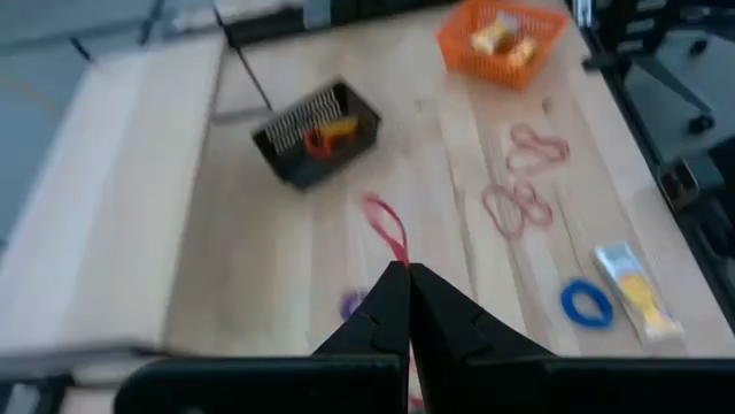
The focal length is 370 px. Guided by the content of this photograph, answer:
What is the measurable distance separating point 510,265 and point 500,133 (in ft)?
0.617

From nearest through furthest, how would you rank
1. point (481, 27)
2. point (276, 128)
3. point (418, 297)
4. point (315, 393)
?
point (315, 393) < point (418, 297) < point (276, 128) < point (481, 27)

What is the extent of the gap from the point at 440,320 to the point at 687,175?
1.482ft

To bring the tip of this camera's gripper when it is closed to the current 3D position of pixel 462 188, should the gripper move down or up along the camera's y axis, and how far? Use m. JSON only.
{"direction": "up", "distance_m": 0.049}

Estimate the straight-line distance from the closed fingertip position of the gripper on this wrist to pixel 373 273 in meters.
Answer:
0.339

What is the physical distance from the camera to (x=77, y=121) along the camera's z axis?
44.2cm

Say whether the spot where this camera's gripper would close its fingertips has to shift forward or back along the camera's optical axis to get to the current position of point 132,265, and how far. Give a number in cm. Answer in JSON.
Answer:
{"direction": "forward", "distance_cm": 22.1}

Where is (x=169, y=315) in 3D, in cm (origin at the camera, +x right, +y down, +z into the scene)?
(-16.5, 8.6, 30.4)

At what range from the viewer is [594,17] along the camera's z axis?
23.51 inches

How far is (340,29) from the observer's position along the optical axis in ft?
2.218

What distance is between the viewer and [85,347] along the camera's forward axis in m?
0.299

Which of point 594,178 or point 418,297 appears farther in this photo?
point 594,178

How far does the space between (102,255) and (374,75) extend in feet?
1.474

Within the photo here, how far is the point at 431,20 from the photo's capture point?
0.646m

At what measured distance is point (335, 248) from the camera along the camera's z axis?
467 millimetres

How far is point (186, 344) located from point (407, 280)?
440 millimetres

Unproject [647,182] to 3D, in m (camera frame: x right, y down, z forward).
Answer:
(0.329, -0.034, 0.438)

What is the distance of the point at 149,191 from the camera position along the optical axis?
369 millimetres

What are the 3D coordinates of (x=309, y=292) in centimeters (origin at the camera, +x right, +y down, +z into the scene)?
(-7.3, 9.8, 44.6)

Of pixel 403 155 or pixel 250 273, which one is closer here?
pixel 250 273

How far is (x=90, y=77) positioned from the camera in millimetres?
482

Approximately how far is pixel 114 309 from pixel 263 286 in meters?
0.171

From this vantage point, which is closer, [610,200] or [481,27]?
[610,200]

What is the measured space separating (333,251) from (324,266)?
0.022 m

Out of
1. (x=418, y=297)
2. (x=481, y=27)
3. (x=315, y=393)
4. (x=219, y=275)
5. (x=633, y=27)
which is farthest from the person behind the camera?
(x=633, y=27)

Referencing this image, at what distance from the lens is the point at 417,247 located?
44.9 centimetres

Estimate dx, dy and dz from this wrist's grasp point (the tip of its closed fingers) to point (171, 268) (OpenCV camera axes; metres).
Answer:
(-0.182, 0.031, 0.211)
